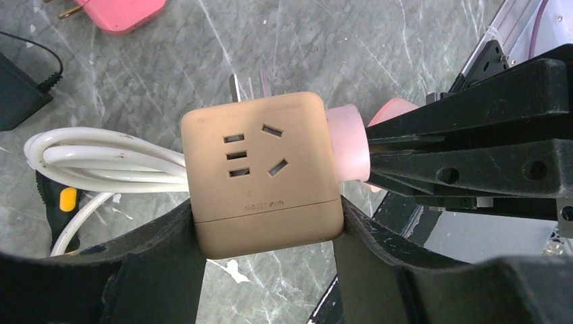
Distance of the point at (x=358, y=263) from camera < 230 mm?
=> yes
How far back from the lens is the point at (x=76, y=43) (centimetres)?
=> roughly 20.9 cm
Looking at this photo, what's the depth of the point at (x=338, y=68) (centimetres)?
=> roughly 31.8 cm
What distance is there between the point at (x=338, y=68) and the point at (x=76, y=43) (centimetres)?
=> roughly 23.7 cm
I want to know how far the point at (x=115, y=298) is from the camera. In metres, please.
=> roughly 0.062 m
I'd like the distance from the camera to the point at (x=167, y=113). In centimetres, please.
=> roughly 24.4 cm
